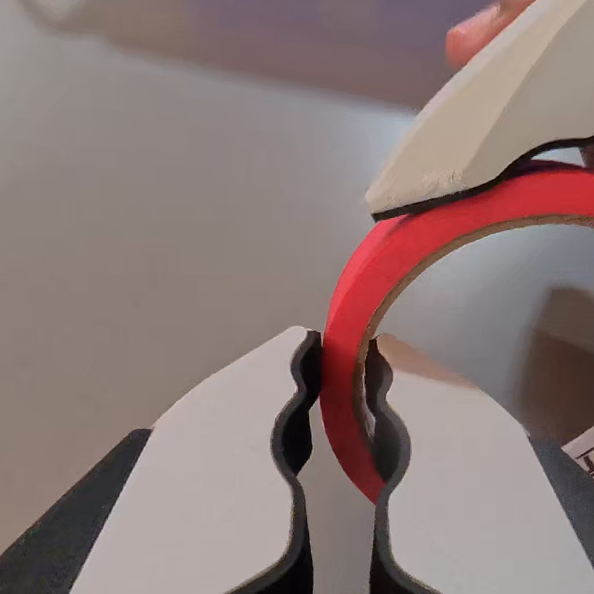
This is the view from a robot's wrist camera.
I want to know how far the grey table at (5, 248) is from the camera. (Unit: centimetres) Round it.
I'd estimate 28 centimetres.
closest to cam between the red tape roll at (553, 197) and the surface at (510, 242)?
The red tape roll at (553, 197) is in front.
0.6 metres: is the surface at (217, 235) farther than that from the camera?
no
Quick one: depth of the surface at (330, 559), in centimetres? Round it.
Estimated at 18 centimetres.
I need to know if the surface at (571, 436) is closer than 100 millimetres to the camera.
no
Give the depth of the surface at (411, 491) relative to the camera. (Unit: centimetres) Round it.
Roughly 8 centimetres from the viewpoint.
